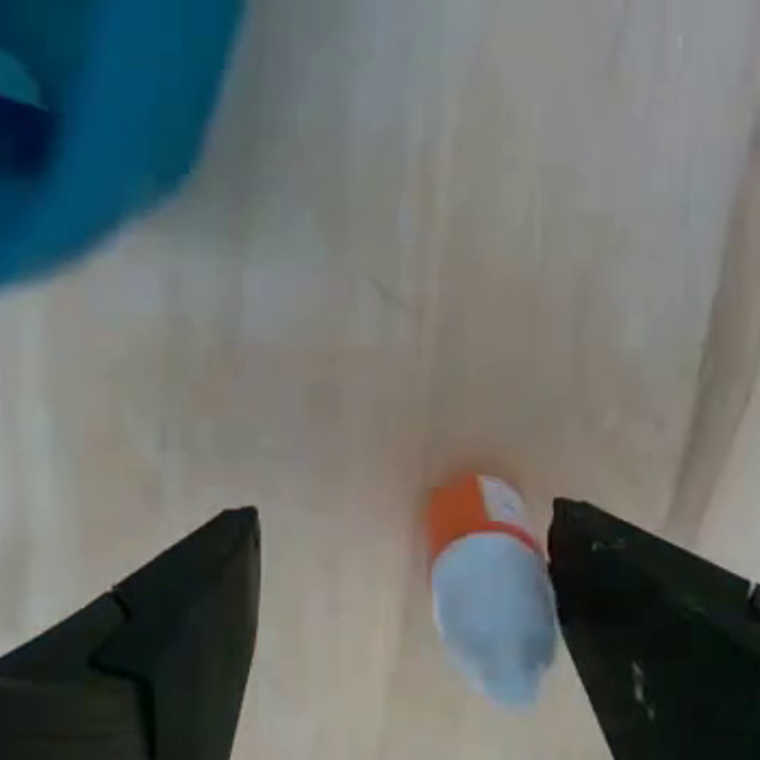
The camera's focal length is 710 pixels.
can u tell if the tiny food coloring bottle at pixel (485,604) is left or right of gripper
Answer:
Right
